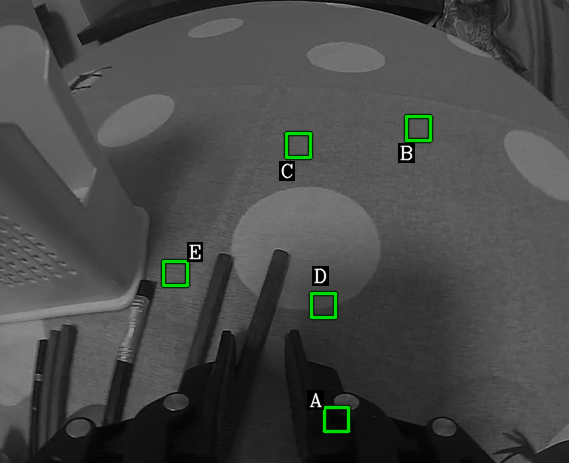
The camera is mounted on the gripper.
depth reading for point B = 195 millimetres
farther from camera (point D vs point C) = point C
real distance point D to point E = 73 millimetres
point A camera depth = 70 millimetres
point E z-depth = 151 millimetres
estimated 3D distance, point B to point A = 186 millimetres
